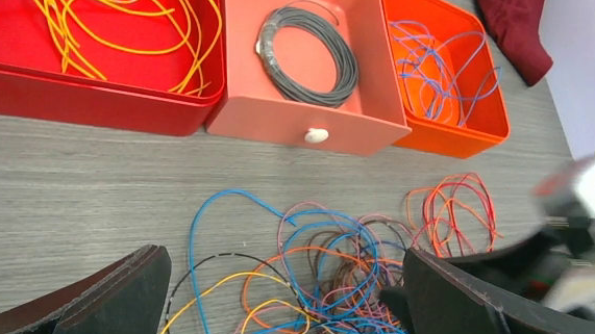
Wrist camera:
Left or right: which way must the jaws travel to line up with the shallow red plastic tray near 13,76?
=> Left
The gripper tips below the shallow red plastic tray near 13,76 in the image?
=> Yes
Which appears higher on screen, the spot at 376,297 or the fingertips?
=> The fingertips
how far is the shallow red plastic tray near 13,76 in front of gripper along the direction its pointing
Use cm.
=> 13.4 cm
